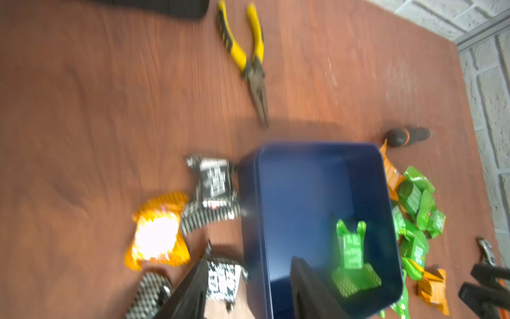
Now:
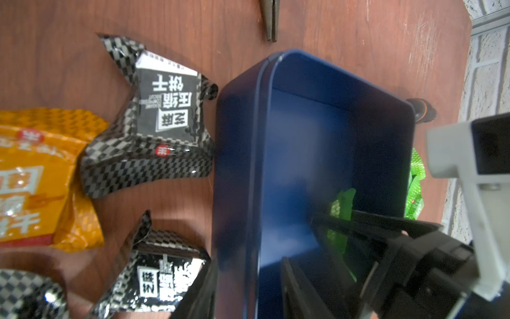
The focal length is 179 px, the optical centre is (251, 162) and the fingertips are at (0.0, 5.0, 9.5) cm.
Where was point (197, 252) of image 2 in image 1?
[237, 262]
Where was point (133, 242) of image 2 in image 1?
[203, 258]
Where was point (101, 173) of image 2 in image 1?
[187, 223]
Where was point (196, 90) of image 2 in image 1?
[227, 172]
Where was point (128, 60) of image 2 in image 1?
[196, 166]
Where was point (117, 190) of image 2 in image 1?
[194, 230]
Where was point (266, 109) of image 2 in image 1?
[259, 181]
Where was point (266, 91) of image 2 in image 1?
[258, 170]
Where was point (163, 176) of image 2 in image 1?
[215, 220]
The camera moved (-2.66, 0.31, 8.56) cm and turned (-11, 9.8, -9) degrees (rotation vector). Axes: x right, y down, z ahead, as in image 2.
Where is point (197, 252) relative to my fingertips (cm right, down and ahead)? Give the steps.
Match in image 1: (237, 262)
Lens distortion: small, but non-square pixels can throw off triangulation
Depth by eye ≈ 11.8 cm
Right of the camera ≈ -3.6 cm
Down from the camera ≈ 5.5 cm
From the fingertips = (right, down, depth) - fingertips = (-3.6, 5.5, 11.8) - (0.0, 5.0, 9.5) = (-3.6, 0.5, 2.3) cm
If I closed now, would that point be between the fingertips? no
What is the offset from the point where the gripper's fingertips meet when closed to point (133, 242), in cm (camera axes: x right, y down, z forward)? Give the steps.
Match in image 1: (203, 258)
Lens distortion: small, but non-square pixels can throw off triangulation
Depth by eye ≈ 9.9 cm
Right of the camera ≈ -6.6 cm
Down from the camera ≈ 4.1 cm
From the fingertips = (right, down, depth) - fingertips = (-6.6, 4.1, 9.9) - (0.0, 5.0, 9.5) = (-6.6, -0.9, 0.4) cm
If I closed now, would that point be between the fingertips? no
